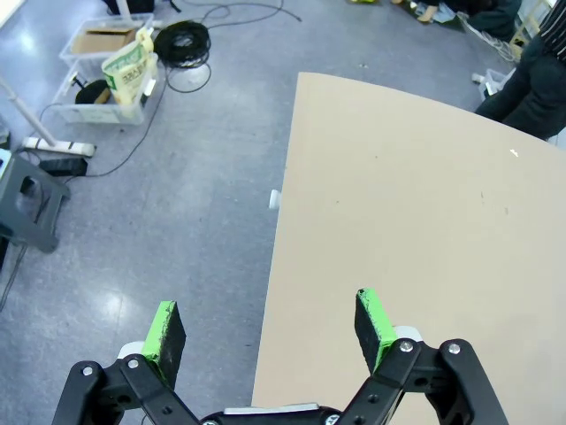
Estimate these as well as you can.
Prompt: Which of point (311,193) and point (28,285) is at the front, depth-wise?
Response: point (311,193)

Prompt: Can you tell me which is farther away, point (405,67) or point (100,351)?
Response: point (405,67)

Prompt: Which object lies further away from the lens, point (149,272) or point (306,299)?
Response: point (149,272)

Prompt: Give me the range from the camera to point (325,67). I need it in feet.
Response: 5.6

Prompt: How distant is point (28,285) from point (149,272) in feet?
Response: 2.5

